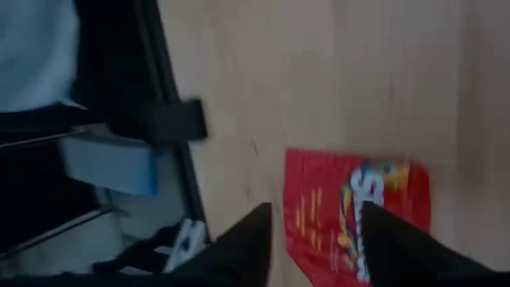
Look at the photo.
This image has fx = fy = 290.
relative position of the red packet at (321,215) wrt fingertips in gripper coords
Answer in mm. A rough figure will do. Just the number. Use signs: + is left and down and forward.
(-7, 17, 26)
